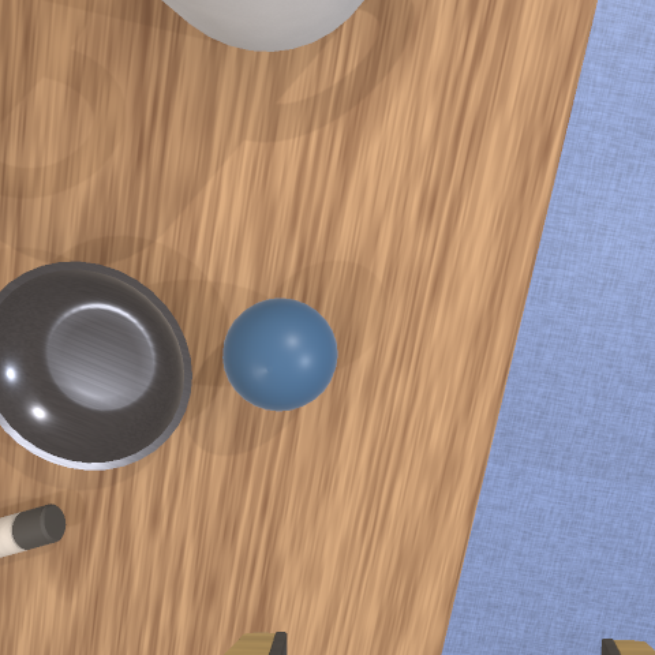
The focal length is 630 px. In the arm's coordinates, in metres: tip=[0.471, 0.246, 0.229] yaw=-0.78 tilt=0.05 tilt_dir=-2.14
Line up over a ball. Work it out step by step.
Ball: at (280, 354)
Where the gripper would land: (419, 413)
Offset right in the image ≈ -0.049 m
Offset up in the image ≈ 0.035 m
Image right, in the arm's axes = (cos(yaw), sin(yaw)) = (cos(-0.78), sin(-0.78)) = (0.711, -0.703)
Image up, in the arm's axes = (-sin(yaw), cos(yaw)) = (0.703, 0.711)
Move = offset right × image right + offset up × image up = -0.049 × (0.711, -0.703) + 0.035 × (0.703, 0.711) = (-0.010, 0.059) m
New position = tip + move = (0.471, 0.246) + (-0.010, 0.059) = (0.461, 0.305) m
Length of the move = √((-0.010)² + 0.059²) = 0.060 m
Lined up to begin with (within 0.02 m)? 0.060 ≥ 0.02, so no
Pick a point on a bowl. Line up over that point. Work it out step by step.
Bowl: at (83, 366)
Where the gripper would land: (419, 413)
Offset right in the image ≈ -0.134 m
Offset up in the image ≈ 0.018 m
Image right, in the arm's axes = (cos(yaw), sin(yaw)) = (cos(-0.78), sin(-0.78)) = (0.711, -0.703)
Image up, in the arm's axes = (-sin(yaw), cos(yaw)) = (0.703, 0.711)
Move = offset right × image right + offset up × image up = -0.134 × (0.711, -0.703) + 0.018 × (0.703, 0.711) = (-0.083, 0.107) m
New position = tip + move = (0.471, 0.246) + (-0.083, 0.107) = (0.388, 0.353) m
Length of the move = √((-0.083)² + 0.107²) = 0.135 m
Lined up to begin with (within 0.02 m)? 0.135 ≥ 0.02, so no
